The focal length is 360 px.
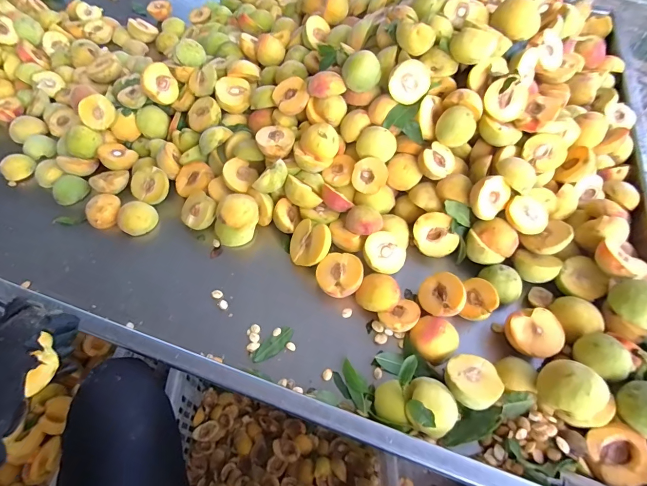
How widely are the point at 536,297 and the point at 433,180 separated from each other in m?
0.22

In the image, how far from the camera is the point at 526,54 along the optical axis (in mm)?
552

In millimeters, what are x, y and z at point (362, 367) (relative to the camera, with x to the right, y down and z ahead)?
(49, 159, 469)

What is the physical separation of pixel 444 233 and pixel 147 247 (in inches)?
18.15

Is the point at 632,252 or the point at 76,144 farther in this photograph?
the point at 76,144

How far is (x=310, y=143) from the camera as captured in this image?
0.55 metres

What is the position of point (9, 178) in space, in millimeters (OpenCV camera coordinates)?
(-559, -114, 626)

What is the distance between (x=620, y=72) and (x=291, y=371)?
868 mm

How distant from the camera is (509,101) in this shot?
20.89 inches

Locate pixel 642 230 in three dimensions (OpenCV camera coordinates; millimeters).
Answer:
(468, -19, 555)

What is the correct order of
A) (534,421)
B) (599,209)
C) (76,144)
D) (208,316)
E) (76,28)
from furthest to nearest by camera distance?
(76,28) → (76,144) → (599,209) → (208,316) → (534,421)

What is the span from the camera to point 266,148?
0.56 metres

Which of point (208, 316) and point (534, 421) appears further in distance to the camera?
point (208, 316)

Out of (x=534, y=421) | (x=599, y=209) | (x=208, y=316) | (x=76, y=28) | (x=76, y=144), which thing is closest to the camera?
(x=534, y=421)

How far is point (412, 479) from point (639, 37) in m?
1.64

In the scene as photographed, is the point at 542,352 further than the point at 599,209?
No

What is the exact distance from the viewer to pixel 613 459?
39.2 centimetres

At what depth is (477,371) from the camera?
43.7cm

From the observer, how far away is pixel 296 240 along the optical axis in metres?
0.55

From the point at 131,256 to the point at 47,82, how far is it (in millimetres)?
500

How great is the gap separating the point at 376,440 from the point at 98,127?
0.66 m

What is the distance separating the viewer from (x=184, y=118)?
673 millimetres

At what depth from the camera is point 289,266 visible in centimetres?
55.7
